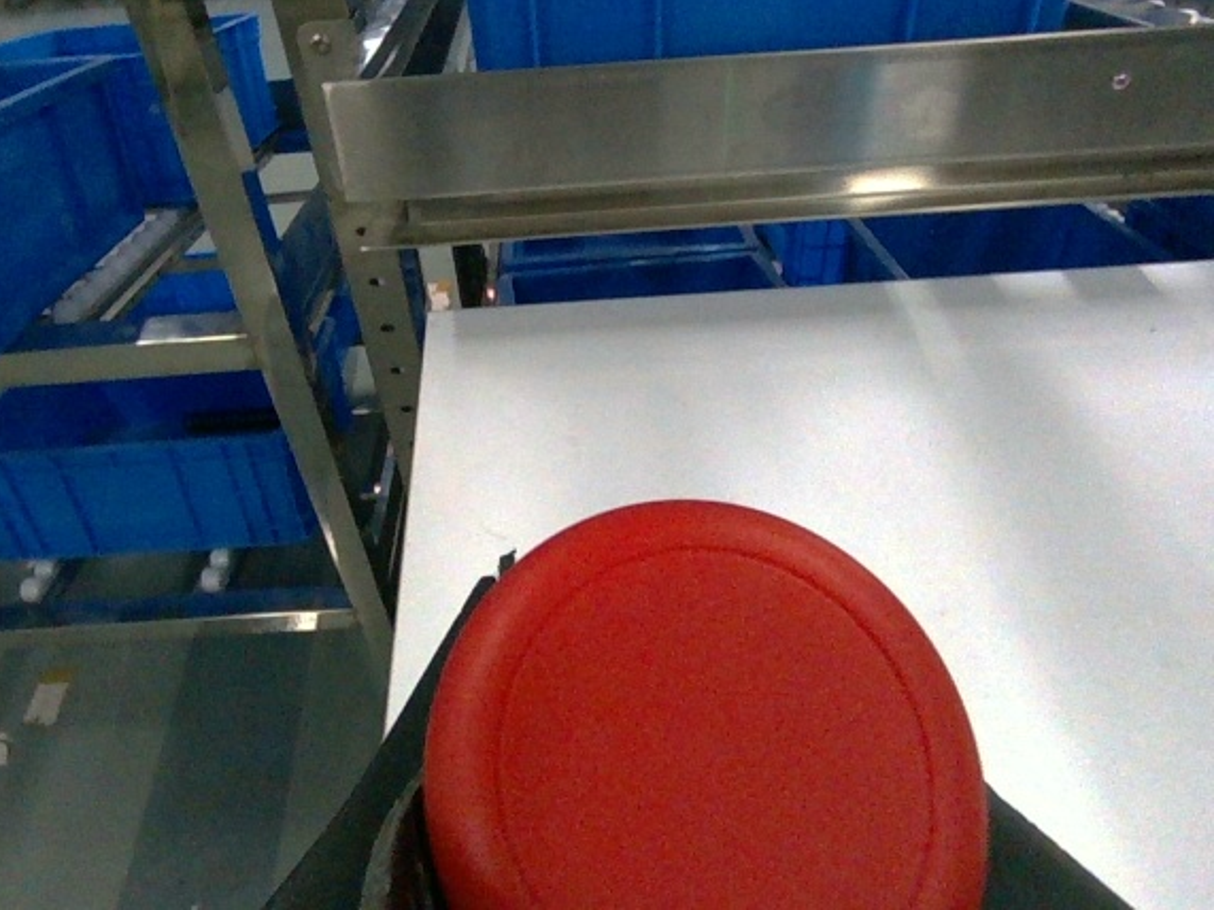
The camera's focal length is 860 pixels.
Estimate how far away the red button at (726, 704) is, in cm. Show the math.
Physical size ≈ 4.0 cm
Edges: (432, 704), (964, 704)
Size in the image = 964 - 432 = 532 px
Distance from the camera = focal length * physical size / size in the image = 860 * 4.0 / 532 = 6.5 cm
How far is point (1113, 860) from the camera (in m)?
0.330
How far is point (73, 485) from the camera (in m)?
1.015
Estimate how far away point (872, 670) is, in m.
0.065
